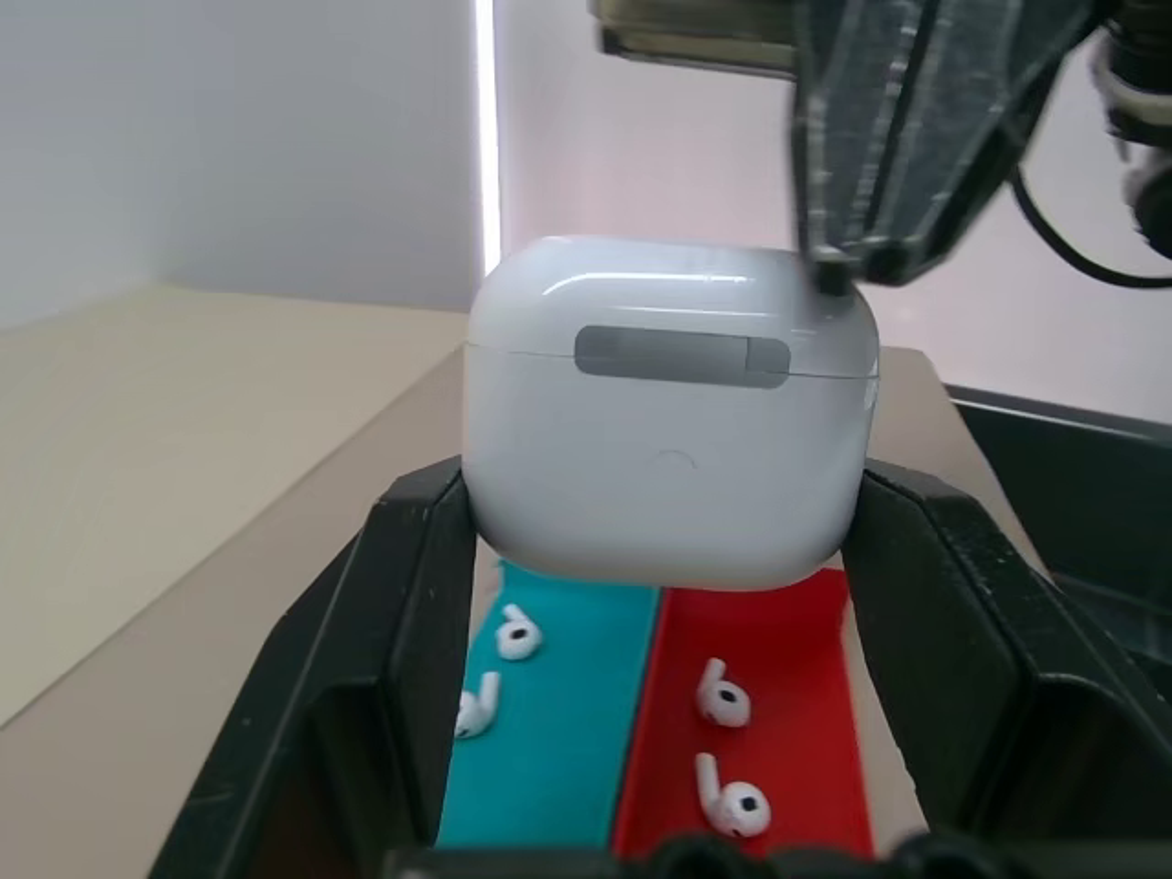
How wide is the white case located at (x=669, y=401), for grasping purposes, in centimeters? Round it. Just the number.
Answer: 5
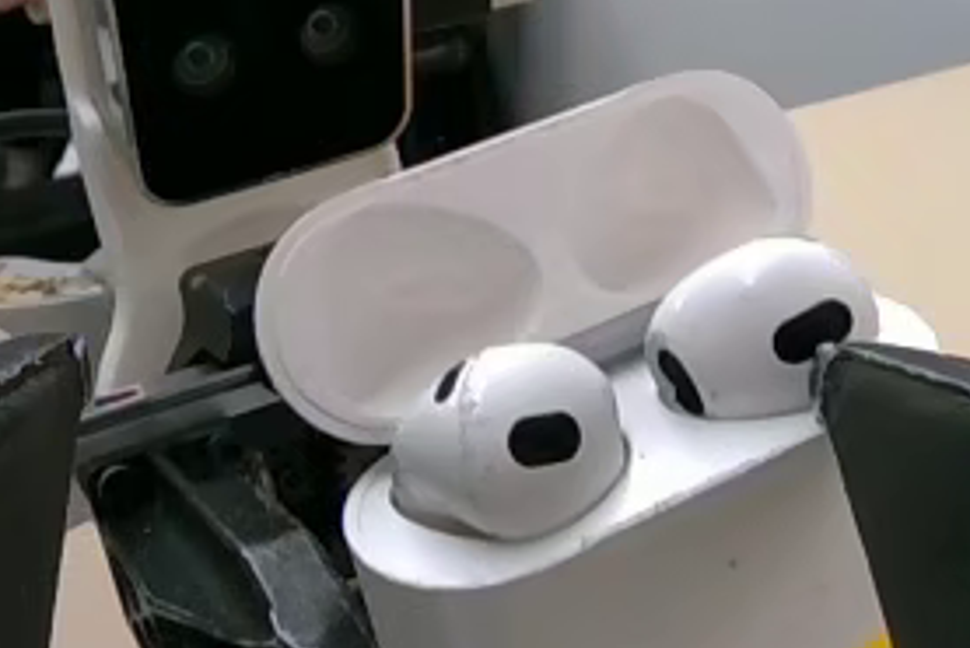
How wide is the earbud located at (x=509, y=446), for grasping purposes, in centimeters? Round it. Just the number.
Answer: 2
